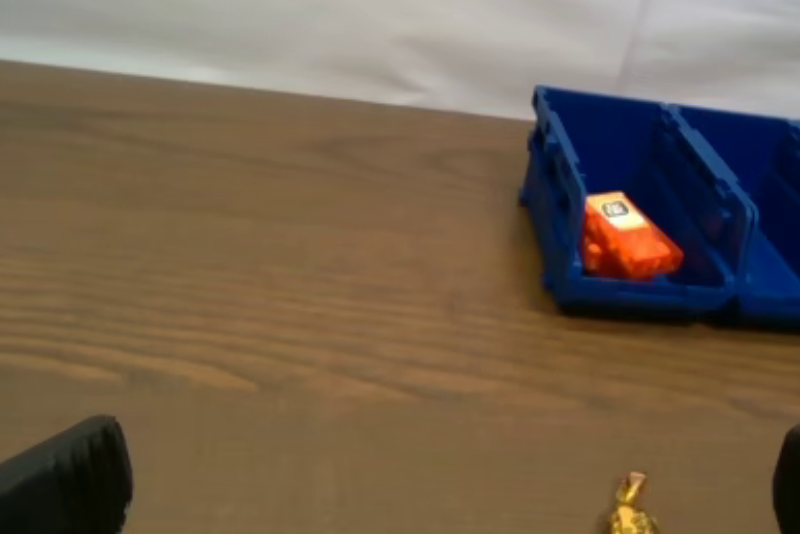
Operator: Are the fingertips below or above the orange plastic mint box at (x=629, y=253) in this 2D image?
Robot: below
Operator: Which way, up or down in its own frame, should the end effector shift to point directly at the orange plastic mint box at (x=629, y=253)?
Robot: down
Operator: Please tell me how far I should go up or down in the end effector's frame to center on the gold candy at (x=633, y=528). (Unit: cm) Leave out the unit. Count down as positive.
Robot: 15.7
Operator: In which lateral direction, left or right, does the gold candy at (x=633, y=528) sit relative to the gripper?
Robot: right
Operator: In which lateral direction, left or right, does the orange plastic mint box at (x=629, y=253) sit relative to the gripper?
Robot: right
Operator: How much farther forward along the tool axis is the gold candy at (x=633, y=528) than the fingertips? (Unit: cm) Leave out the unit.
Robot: 11.8
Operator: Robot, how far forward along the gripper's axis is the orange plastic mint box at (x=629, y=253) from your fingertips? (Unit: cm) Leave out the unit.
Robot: 27.1
